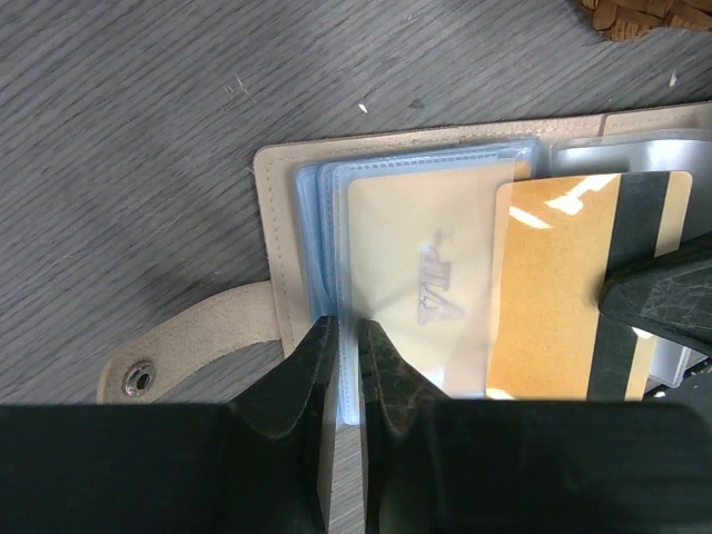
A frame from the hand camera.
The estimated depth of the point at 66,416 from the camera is 3.4 centimetres.
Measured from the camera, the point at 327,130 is 13.1 centimetres away.
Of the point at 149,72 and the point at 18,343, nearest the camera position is the point at 149,72.
